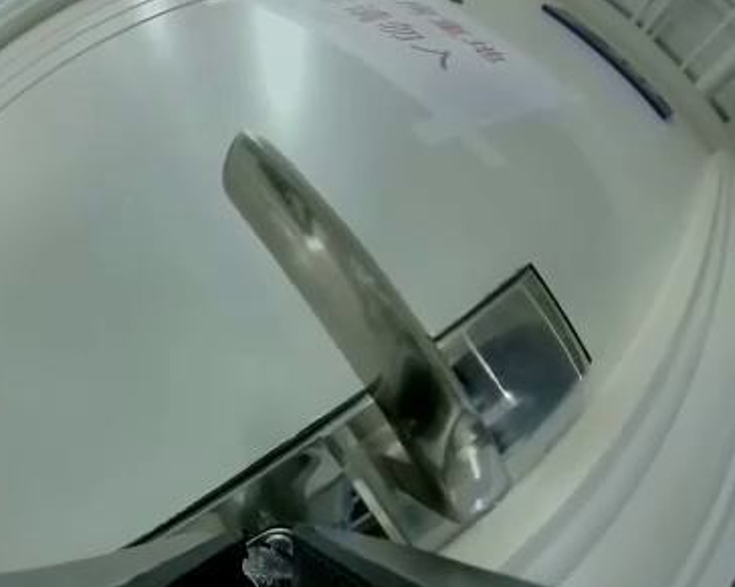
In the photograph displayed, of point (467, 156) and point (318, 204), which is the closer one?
point (318, 204)

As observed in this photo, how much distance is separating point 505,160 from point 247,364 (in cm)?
22.3

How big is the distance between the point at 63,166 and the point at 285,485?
25.4 cm

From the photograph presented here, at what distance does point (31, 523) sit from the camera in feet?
0.20

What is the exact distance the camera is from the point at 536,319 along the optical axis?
6.73 inches

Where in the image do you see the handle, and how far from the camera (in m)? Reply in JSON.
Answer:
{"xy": [358, 317], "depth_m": 0.081}

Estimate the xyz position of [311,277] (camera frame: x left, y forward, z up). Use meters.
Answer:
(0.015, 0.085, 0.005)

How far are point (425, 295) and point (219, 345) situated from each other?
0.349ft

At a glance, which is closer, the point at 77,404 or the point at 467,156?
the point at 77,404

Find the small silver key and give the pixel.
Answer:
(269, 563)

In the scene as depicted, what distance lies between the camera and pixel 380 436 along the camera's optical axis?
0.12 metres

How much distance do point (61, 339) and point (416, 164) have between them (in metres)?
0.23

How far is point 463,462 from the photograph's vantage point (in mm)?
72

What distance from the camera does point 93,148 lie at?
0.16m

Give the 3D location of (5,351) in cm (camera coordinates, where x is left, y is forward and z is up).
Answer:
(20.1, 9.4, -1.8)

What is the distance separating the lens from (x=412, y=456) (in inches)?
3.12

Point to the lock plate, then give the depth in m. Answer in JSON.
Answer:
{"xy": [519, 351], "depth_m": 0.160}

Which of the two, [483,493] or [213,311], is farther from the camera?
[213,311]

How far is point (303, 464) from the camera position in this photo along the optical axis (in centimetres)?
11.2

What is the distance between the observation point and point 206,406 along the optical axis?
0.384 feet
